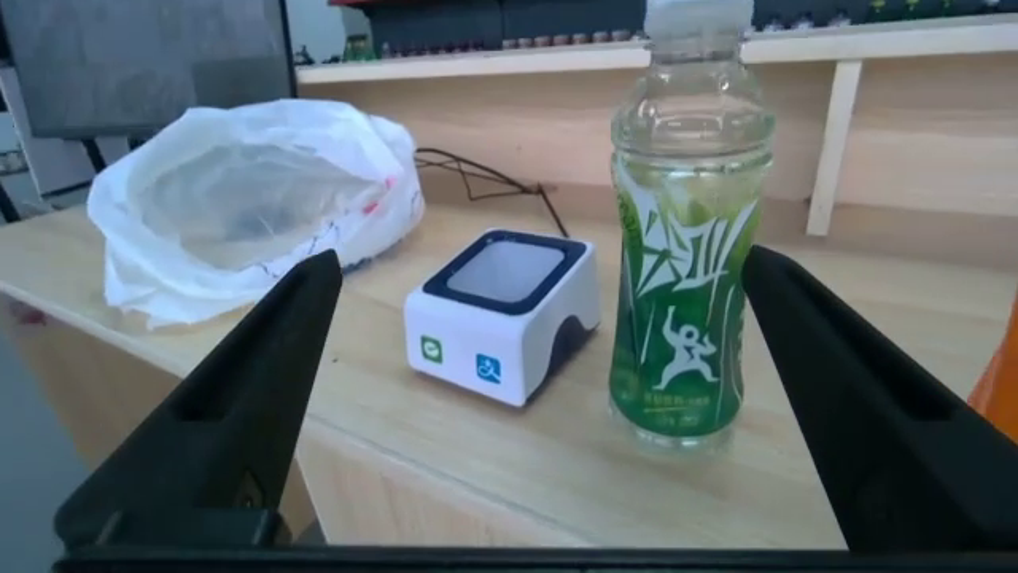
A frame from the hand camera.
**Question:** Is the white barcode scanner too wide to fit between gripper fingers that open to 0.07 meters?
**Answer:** yes

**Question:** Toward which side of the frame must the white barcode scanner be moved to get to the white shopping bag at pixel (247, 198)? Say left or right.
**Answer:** left

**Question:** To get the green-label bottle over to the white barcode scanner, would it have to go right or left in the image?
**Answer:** left

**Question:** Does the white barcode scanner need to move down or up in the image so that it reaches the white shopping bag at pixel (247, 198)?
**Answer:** up

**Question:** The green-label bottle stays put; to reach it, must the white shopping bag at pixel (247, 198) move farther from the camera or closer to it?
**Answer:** closer

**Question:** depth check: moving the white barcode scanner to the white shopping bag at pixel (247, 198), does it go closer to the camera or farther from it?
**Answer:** farther

